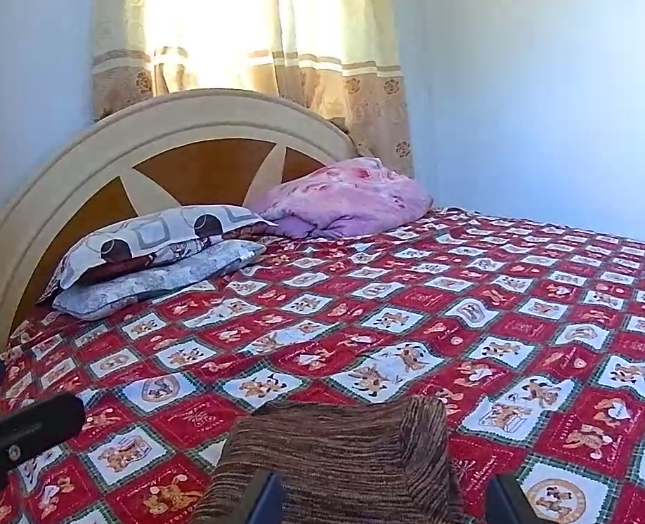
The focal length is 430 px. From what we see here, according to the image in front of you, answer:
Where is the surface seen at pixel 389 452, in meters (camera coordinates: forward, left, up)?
(0.311, -0.051, -0.148)

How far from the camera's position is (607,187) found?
1.924 metres

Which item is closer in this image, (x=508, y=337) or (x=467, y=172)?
(x=508, y=337)

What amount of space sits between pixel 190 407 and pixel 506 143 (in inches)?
92.46

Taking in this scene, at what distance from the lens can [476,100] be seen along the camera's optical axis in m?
2.357

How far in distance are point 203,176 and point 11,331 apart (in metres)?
0.779

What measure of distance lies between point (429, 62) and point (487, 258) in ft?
6.576

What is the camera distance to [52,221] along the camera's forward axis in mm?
1070

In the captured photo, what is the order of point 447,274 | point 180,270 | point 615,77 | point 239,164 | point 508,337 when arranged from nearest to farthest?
point 508,337 → point 447,274 → point 180,270 → point 239,164 → point 615,77

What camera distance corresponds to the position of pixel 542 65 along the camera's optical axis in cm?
203.1

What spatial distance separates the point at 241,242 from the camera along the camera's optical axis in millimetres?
1081

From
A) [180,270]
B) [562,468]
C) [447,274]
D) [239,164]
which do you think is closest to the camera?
[562,468]

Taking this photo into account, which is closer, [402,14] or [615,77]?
[615,77]

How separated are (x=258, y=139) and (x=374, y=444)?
1404mm

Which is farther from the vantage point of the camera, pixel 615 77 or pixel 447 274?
pixel 615 77

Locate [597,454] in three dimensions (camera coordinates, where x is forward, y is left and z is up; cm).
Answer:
(30.6, -25.1, -16.5)

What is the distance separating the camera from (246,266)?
107.9 centimetres

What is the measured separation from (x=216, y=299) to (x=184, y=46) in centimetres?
101.1

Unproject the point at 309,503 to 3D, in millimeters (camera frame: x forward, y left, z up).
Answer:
(266, 13, -166)

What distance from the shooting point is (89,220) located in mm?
1154

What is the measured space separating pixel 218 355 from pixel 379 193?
0.999 m

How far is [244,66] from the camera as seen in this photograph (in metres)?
1.547

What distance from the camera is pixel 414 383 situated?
48.3 cm
